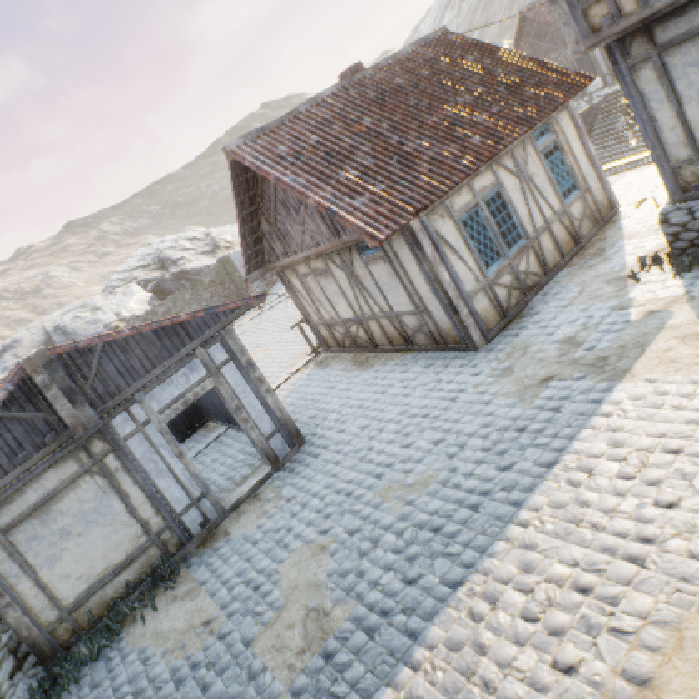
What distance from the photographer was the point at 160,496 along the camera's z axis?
31.1 feet

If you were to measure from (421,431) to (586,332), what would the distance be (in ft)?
10.6

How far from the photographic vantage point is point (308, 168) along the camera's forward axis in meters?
10.7

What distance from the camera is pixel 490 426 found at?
8.55 meters

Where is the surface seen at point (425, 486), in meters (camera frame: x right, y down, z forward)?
(1.03, 1.96, 8.06)

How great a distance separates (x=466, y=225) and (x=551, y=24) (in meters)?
25.4

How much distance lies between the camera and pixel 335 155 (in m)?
10.9

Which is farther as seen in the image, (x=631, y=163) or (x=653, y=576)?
(x=631, y=163)

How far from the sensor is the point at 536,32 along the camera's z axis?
31.0 m

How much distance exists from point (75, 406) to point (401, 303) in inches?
269

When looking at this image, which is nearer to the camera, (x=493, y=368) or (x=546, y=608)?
(x=546, y=608)

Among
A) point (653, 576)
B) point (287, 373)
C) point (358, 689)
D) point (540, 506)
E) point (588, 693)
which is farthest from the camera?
point (287, 373)

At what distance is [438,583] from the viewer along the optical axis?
644cm

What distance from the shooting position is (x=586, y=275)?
11412mm

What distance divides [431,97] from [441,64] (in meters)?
1.70

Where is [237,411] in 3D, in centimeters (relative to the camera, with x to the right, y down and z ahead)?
(-224, 119, 1028)

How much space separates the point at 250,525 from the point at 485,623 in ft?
16.2

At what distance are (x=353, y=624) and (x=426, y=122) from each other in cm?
984

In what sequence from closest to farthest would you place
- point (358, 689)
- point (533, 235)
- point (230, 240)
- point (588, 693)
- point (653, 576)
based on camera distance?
point (588, 693)
point (653, 576)
point (358, 689)
point (533, 235)
point (230, 240)

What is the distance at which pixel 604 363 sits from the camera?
8519 mm

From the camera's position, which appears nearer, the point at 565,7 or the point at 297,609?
the point at 297,609

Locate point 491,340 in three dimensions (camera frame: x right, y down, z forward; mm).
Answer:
(2726, -224, 10982)

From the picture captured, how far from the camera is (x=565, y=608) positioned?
5.48 metres
